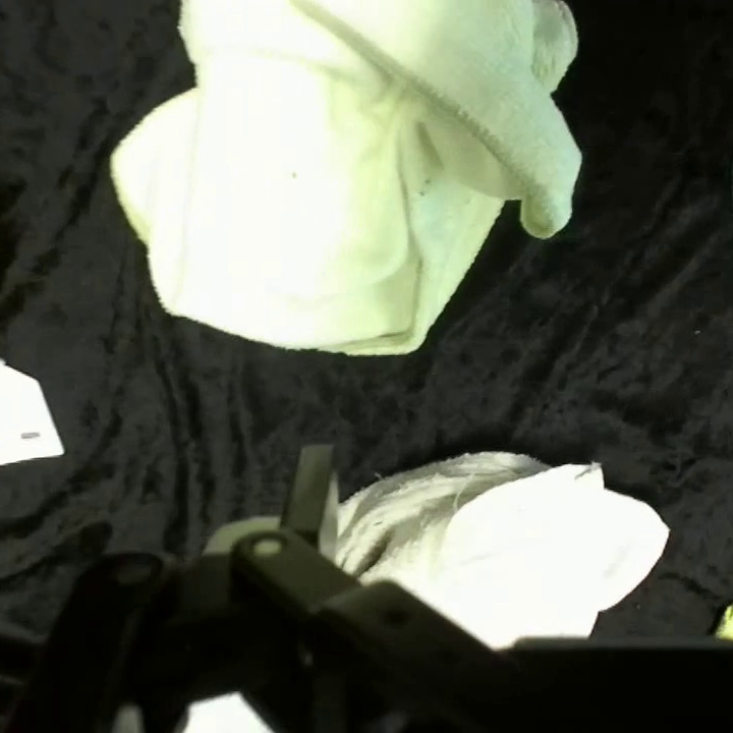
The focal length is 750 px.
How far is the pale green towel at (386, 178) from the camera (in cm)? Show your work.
Physical size ≈ 18.7 cm
Opposite edges: (112, 178), (577, 178)
Size in the image = 577 − 112 = 465 px
Distance = focal length × physical size ÷ size in the image = 750 × 18.7 ÷ 465 = 30.2 cm
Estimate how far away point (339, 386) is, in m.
0.37
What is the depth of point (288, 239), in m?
0.30
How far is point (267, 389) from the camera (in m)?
0.36
